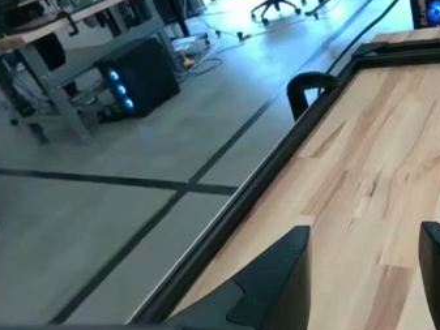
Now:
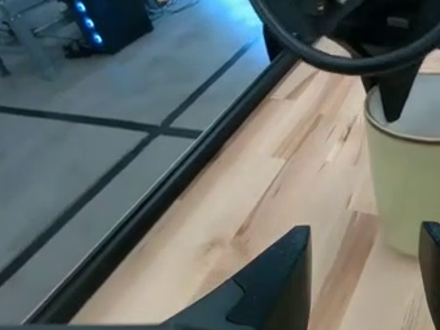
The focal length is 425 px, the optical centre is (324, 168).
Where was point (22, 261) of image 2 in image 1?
[58, 323]
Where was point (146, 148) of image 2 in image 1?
[175, 205]
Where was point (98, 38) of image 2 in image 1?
[129, 103]
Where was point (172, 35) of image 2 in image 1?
[198, 96]
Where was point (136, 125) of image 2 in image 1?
[165, 184]
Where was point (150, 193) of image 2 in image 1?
[188, 255]
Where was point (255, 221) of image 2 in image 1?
hidden
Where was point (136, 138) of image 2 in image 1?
[165, 196]
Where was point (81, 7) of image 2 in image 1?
[114, 75]
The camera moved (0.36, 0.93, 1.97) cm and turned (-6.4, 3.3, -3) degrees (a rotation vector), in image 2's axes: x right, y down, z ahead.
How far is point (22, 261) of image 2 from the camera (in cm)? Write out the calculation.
In image 1: (58, 323)
Lens distortion: small
Without the rotation = (58, 323) rotated by (6.4, -3.3, 3) degrees = (25, 261)
Disparity in x = 25 - 22 = 3 px, too small to triangulate
Depth by eye ≈ 166.4 cm
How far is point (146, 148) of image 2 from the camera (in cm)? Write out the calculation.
In image 1: (175, 205)
Lens distortion: small
Without the rotation = (175, 205) rotated by (6.4, -3.3, 3) degrees = (147, 149)
Disparity in x = 147 - 146 = 1 px, too small to triangulate
Depth by eye ≈ 213.2 cm
